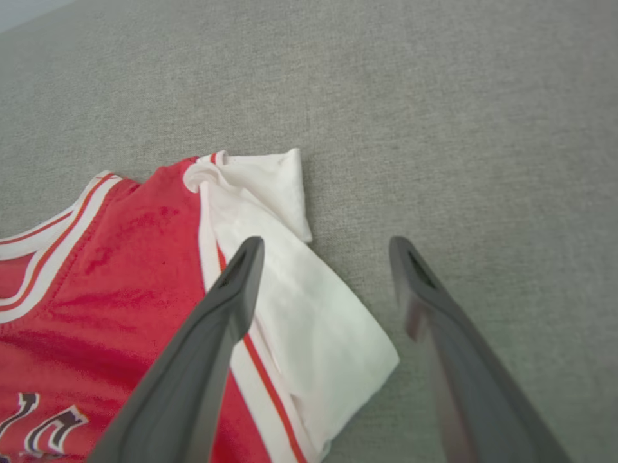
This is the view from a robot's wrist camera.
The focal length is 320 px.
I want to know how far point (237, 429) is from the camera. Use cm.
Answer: It's about 12.8 centimetres away.
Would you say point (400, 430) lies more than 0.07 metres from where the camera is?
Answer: Yes.
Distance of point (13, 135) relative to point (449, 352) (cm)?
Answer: Estimated: 33.9 centimetres.
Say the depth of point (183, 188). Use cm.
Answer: 16.9 centimetres.
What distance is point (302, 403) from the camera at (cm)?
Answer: The depth is 12.5 centimetres.
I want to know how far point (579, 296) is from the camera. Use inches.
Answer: 5.0 inches, roughly.
